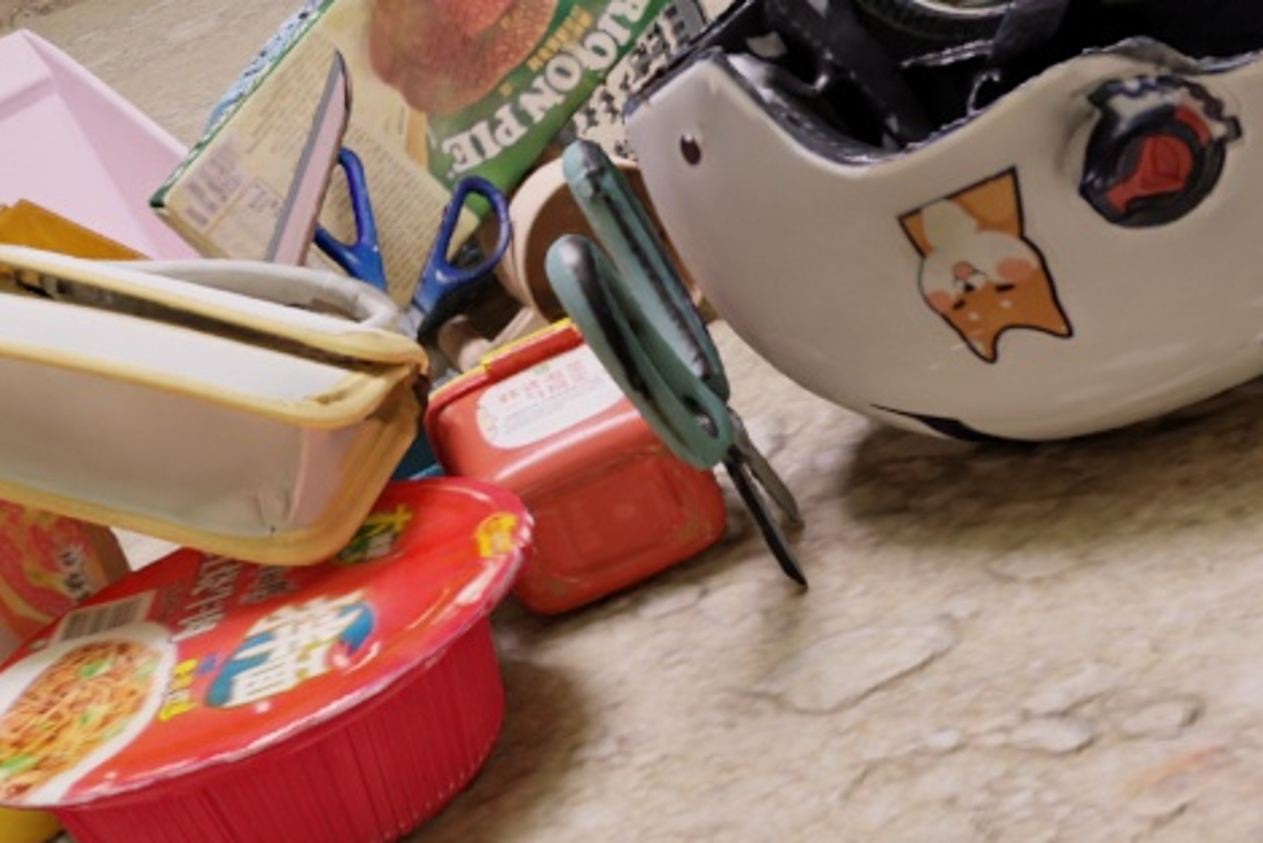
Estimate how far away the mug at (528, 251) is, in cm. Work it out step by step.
Endpoints: (622, 160), (466, 372)
Physical size: about 11.7 cm
Size in the image = sqrt((622 - 466)^2 + (372 - 160)^2) = 263 px
Focal length: about 2470 px
Distance = focal length * physical size / size in the image = 2470 * 11.7 / 263 = 109.9 cm
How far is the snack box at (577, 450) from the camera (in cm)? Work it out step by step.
Endpoints: (509, 342), (642, 583)
Physical size: about 9.4 cm
Size in the image = sqrt((642 - 509)^2 + (583 - 342)^2) = 275 px
Distance = focal length * physical size / size in the image = 2470 * 9.4 / 275 = 84.4 cm
